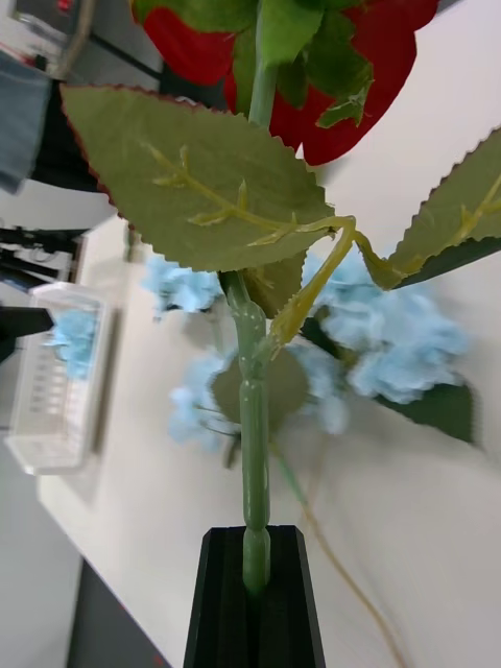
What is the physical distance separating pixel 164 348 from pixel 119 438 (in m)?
0.21

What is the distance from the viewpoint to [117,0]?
237.3cm

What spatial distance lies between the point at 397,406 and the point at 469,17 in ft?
1.10

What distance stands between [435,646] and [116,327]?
0.72m

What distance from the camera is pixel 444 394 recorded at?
27.8 cm

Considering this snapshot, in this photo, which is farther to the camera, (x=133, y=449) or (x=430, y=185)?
(x=133, y=449)

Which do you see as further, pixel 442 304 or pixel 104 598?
pixel 104 598

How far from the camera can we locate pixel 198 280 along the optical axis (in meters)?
0.47

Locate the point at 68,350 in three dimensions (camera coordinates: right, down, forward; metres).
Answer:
(-0.346, 0.029, 0.800)

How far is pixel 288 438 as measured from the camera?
0.43 m

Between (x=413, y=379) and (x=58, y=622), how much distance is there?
3093 mm

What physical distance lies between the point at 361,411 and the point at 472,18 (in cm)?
34.6

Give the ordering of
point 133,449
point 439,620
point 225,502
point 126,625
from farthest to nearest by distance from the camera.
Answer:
point 126,625, point 133,449, point 225,502, point 439,620

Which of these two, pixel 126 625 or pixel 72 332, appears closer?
pixel 72 332

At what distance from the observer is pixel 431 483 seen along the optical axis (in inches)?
12.26

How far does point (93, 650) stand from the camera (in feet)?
7.62

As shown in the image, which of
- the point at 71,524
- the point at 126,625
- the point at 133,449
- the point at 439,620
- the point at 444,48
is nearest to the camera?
the point at 439,620

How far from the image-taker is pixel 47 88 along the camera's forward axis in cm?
129.7

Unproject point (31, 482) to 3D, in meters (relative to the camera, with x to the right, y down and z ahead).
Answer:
(-1.243, 0.860, 2.371)

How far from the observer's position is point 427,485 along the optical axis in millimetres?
313

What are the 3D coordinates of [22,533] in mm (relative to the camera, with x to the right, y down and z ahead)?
(-1283, 1145, 2339)

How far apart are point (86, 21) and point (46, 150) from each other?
0.75 meters

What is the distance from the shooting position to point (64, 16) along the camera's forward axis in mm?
1976
